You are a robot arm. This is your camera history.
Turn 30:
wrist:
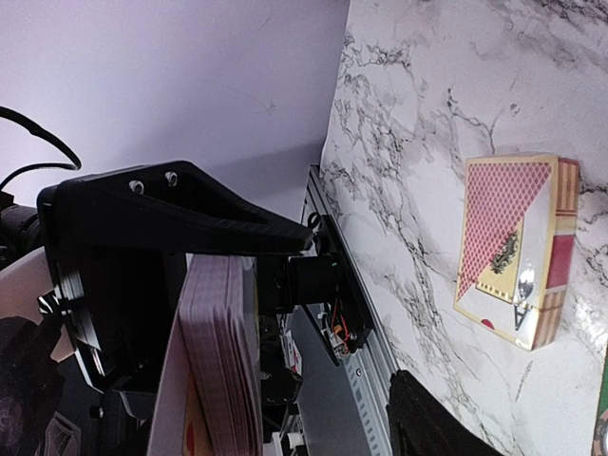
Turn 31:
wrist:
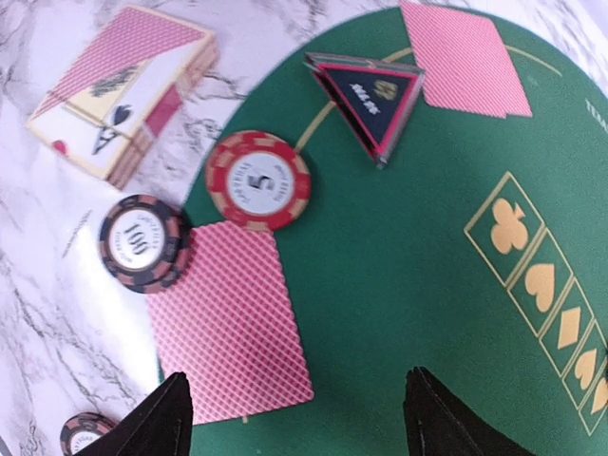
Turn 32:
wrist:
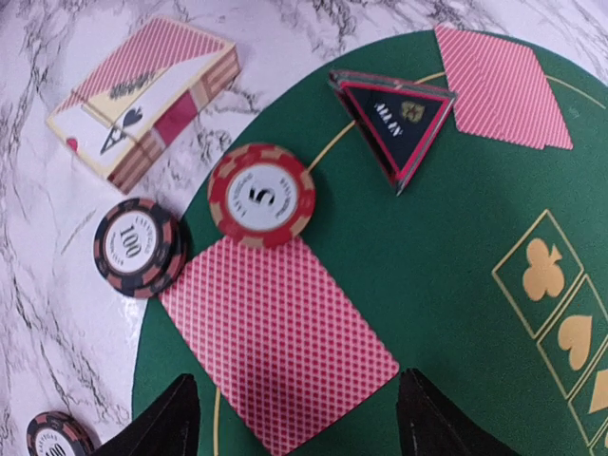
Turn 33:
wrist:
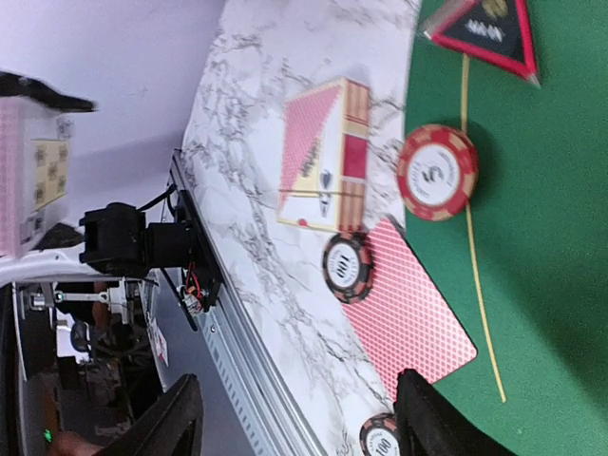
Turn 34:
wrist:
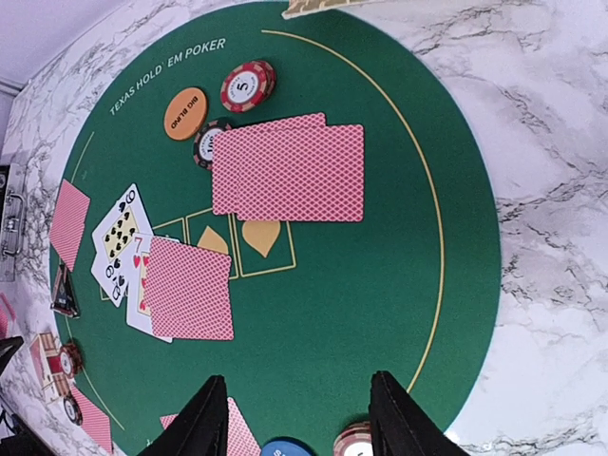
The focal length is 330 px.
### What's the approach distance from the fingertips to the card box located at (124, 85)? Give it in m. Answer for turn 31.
0.085m along the approach axis.

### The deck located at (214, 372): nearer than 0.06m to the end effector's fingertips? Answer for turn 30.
Yep

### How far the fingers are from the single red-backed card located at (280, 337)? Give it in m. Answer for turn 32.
About 0.032m.

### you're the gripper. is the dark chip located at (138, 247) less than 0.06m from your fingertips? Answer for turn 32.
Nope

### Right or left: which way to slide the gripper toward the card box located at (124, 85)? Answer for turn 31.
I'd say left.

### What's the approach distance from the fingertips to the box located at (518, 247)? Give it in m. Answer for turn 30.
About 0.051m along the axis.

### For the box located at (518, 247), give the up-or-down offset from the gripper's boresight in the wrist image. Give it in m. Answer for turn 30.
Just 0.021m up.

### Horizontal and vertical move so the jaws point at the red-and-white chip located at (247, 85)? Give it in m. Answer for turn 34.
About 0.036m left and 0.081m up.

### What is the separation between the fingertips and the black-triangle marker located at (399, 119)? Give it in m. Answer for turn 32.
0.125m away.

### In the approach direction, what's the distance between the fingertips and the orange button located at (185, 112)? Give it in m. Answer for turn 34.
0.219m ahead.

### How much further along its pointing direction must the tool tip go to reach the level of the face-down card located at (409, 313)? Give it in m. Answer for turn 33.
Roughly 0.061m.

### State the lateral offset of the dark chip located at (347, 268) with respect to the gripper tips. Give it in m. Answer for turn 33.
Just about 0.029m right.

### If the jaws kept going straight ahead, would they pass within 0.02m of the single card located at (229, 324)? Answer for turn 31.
Nope

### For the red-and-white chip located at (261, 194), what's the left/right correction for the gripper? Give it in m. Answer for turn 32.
0.014m left.

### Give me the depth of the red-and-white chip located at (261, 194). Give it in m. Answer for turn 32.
Looks like 0.122m.

